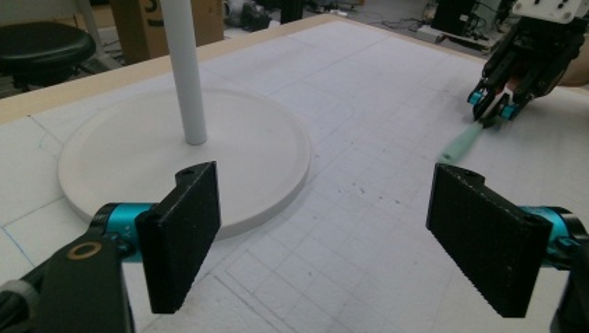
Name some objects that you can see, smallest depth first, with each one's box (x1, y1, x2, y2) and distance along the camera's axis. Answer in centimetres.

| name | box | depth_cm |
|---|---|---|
| white round base stand | [58, 89, 311, 239] | 25.7 |
| black round stool | [0, 22, 96, 92] | 84.7 |
| brown cardboard box | [110, 0, 224, 64] | 145.3 |

